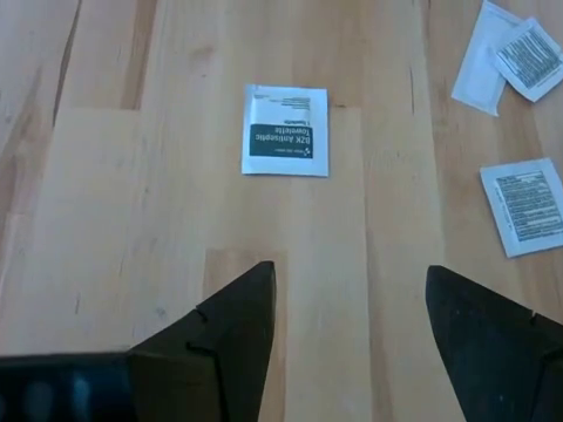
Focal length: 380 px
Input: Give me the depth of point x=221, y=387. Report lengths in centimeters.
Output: About 6.5 centimeters.
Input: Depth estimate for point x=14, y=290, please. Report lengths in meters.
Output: I'd estimate 0.196 meters.
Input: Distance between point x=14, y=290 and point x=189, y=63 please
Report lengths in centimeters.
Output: Straight line: 15.3 centimeters.
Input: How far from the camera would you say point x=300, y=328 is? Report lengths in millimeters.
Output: The camera is 195 millimeters from point x=300, y=328.
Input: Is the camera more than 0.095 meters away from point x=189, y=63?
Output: Yes.
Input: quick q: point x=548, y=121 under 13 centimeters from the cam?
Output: No.
